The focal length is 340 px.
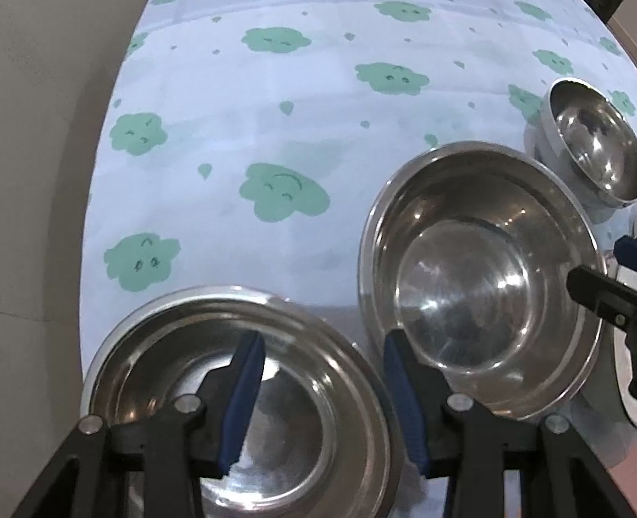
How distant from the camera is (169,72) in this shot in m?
0.280

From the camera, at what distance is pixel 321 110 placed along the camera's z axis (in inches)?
10.41

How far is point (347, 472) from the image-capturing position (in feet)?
0.570

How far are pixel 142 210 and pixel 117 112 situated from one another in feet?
0.402

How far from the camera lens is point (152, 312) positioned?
0.160m

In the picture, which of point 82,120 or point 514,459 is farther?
point 82,120

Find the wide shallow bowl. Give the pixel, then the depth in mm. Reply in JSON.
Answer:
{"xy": [299, 434], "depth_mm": 200}

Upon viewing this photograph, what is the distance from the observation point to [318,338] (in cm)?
16.5

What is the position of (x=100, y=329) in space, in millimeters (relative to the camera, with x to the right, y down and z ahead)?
(-169, 55, 219)

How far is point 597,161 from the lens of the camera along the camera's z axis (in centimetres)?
22.4

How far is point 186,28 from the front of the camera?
0.299 meters

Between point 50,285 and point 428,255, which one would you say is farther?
point 50,285

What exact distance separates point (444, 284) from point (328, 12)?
12.22 inches

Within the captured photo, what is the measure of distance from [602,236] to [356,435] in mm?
287

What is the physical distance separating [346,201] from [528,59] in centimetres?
30.7

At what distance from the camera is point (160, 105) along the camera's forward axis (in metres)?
0.268

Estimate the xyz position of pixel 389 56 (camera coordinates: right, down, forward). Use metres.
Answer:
(0.069, -0.198, 0.283)

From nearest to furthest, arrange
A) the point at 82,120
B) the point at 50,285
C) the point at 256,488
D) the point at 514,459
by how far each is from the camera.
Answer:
the point at 514,459, the point at 256,488, the point at 50,285, the point at 82,120
